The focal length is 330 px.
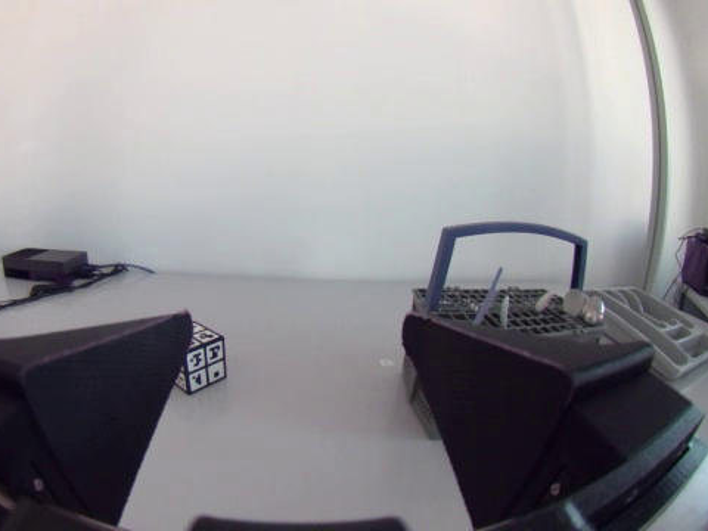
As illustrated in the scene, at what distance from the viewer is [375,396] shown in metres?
0.387

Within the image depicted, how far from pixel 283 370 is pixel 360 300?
0.311 meters

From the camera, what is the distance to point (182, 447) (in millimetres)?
255

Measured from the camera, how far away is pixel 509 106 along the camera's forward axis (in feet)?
2.638

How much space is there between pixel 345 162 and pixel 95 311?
0.638 m

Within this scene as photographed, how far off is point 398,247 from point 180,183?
1.862 ft

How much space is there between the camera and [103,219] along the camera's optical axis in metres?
0.694

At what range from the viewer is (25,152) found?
1.921ft

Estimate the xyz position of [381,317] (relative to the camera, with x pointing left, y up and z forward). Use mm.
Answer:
(-52, -98, 621)

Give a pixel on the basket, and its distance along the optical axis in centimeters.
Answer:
(506, 309), 31.1 centimeters

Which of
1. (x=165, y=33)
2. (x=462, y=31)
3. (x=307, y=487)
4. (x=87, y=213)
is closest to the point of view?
(x=307, y=487)

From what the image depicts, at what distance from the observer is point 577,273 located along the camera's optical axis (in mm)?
367

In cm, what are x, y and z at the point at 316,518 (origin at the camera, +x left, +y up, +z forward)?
(1.9, -20.2, 21.0)

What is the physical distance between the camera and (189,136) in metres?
0.688

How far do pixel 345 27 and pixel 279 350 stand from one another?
75.2cm

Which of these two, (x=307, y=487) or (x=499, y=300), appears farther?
(x=499, y=300)

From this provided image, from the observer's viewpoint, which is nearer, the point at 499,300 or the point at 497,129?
the point at 499,300

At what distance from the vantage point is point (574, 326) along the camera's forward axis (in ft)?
1.035
